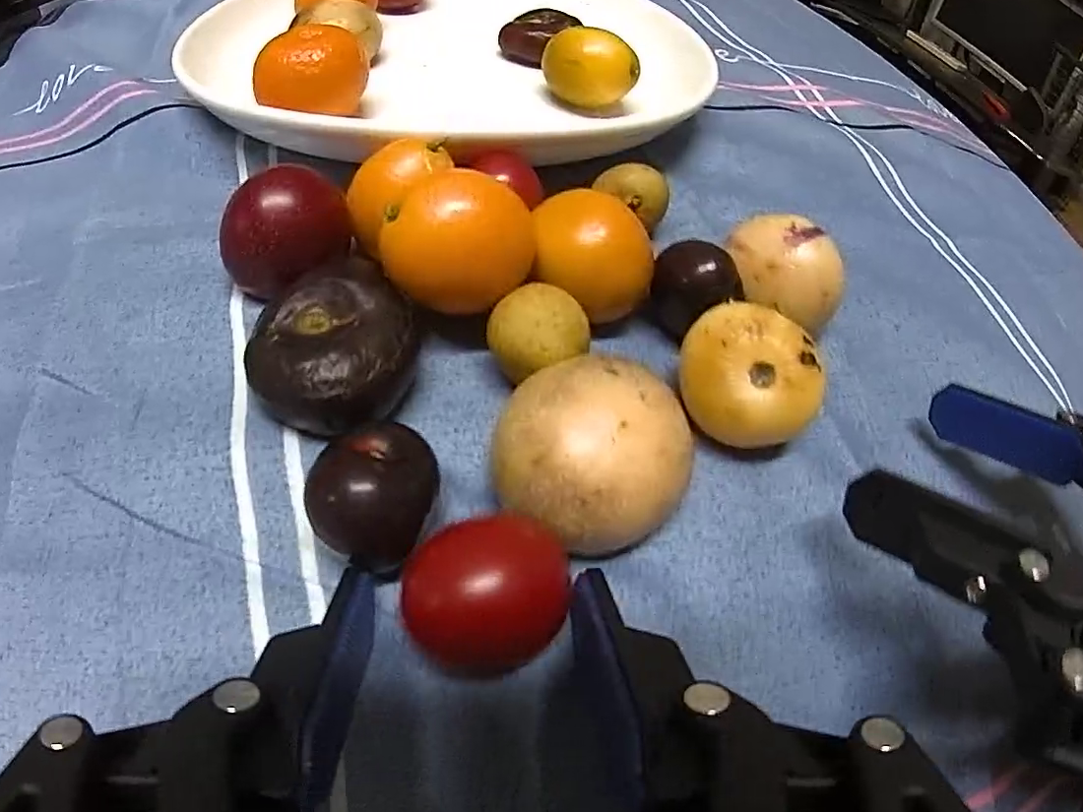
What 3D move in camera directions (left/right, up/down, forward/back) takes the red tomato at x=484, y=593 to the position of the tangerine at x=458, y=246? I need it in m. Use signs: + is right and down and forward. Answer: (-0.005, -0.071, 0.039)
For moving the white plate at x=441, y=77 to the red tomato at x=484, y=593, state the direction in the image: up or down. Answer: down
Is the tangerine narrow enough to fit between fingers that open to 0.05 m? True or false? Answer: True
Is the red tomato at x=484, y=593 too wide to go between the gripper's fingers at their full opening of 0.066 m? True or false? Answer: False
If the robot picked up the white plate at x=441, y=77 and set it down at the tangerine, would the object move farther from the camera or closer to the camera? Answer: closer
